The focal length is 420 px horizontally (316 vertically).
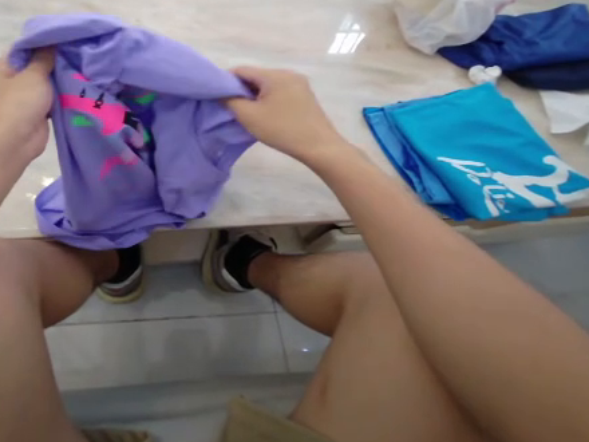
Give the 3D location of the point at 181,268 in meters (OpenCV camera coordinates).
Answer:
(-0.367, 0.205, 1.399)

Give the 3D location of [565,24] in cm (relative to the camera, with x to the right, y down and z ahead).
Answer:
(46.1, -45.3, 77.6)

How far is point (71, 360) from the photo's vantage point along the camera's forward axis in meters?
0.873

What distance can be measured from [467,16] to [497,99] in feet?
0.651

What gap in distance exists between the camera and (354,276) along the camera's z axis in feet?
1.482

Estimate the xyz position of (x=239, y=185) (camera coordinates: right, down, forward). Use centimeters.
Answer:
(-7.5, -6.3, 58.2)

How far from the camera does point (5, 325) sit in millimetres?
300

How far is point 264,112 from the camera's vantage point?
342mm

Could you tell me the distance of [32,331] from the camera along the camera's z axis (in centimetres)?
33.4

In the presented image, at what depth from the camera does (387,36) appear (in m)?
0.782

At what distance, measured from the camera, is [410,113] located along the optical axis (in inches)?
26.10

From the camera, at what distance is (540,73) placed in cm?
74.9

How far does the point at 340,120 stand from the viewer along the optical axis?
673 mm
